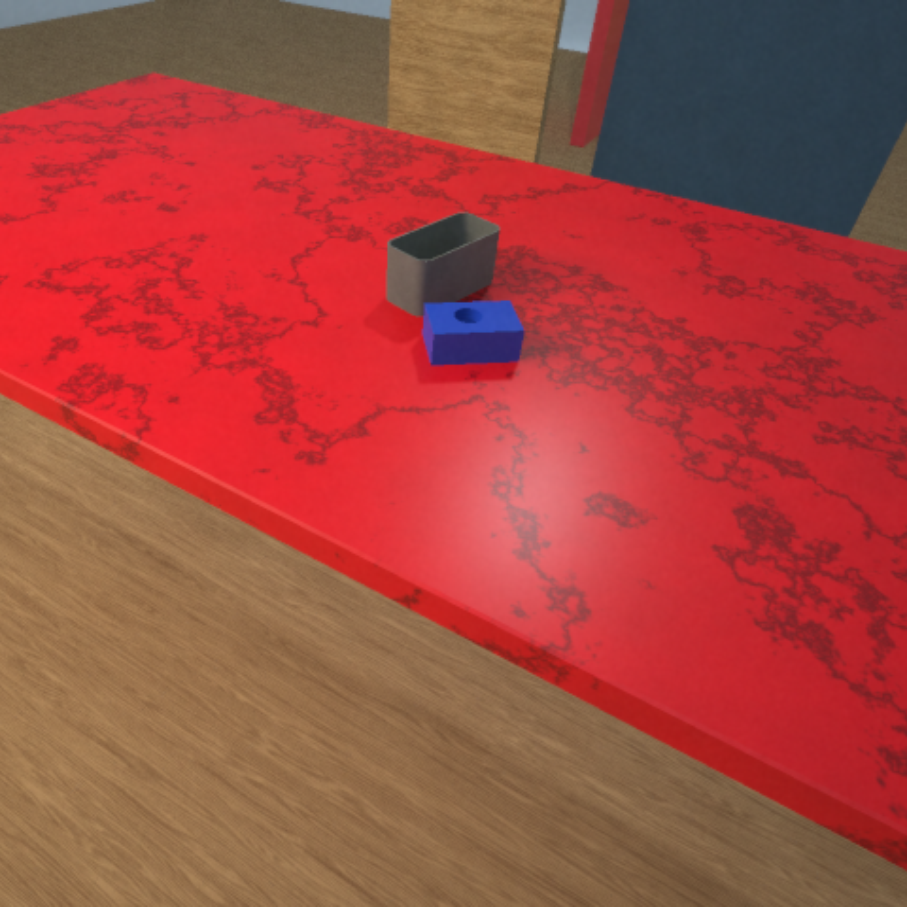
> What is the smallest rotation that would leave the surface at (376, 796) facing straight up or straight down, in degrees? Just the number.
0
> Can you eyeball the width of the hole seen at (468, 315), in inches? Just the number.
0.9
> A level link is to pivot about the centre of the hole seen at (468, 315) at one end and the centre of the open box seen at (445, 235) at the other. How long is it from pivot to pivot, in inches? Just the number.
3.8
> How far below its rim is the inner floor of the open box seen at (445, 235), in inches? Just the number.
2.0
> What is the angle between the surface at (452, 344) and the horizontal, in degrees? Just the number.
90
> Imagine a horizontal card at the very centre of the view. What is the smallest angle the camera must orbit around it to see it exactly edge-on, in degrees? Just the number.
42
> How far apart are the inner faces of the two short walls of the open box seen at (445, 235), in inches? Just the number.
4.0
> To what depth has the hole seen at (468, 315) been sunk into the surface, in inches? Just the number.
0.4
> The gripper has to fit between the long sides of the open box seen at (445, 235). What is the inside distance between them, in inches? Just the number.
1.8
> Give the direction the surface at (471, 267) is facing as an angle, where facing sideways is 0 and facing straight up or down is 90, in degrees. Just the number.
0
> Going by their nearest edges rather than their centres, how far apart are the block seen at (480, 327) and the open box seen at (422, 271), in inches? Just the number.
1.1
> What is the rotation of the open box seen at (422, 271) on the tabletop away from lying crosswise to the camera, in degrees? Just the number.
48
